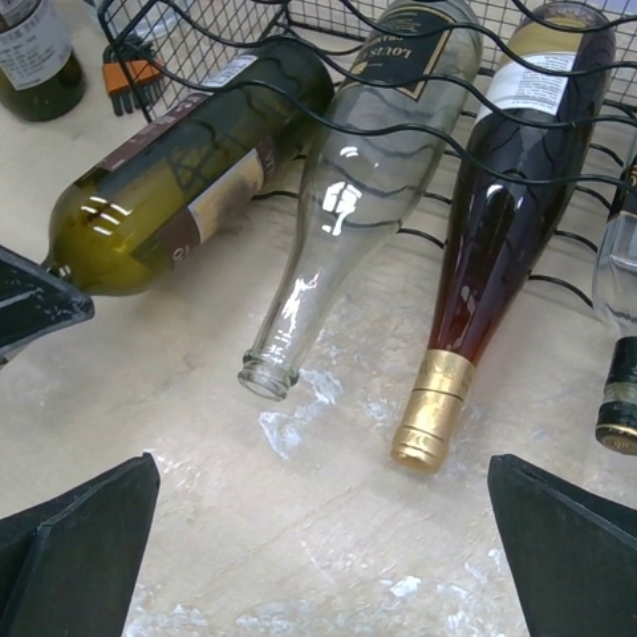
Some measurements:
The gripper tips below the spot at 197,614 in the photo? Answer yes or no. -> No.
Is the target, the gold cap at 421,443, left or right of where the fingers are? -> right
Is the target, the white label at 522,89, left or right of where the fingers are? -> right
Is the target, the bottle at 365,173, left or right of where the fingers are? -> right
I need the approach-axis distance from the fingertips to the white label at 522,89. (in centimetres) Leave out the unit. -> 27.6
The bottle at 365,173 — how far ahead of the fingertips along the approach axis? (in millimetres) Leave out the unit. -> 234
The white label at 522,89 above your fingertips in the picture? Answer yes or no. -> Yes.
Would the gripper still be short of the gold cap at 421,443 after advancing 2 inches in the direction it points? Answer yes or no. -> Yes.
